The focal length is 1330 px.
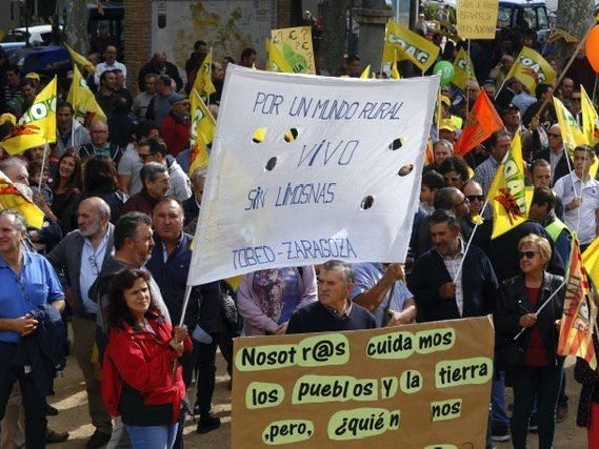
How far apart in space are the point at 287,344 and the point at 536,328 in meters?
2.39

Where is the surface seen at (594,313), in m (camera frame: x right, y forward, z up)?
(1.69, 7.62, -0.51)

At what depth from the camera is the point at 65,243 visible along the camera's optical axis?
8.50m

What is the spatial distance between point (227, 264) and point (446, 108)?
9.35 meters

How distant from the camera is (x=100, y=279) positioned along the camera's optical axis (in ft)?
24.3

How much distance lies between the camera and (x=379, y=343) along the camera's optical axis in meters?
6.44

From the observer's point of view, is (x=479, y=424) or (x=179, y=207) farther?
(x=179, y=207)

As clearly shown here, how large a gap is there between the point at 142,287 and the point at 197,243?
66 centimetres

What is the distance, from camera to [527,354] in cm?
813

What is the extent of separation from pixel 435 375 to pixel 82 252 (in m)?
2.83

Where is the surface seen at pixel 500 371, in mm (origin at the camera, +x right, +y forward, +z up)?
(1304, 8638, -956)

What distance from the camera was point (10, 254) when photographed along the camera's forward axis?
754cm

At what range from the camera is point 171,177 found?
1113 centimetres

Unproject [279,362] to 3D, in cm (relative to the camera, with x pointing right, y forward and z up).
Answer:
(-9, 627, -65)

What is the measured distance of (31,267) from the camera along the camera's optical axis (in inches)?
300

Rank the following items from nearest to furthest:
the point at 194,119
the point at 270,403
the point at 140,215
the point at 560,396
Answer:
the point at 270,403
the point at 140,215
the point at 560,396
the point at 194,119

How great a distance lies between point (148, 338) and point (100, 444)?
6.96ft

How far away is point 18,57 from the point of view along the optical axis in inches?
926

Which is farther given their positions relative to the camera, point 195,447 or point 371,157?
point 195,447

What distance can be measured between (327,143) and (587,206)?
5690 mm

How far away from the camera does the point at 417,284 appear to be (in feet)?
27.5

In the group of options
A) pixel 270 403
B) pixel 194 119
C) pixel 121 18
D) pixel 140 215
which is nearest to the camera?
pixel 270 403

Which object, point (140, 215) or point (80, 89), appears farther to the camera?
point (80, 89)
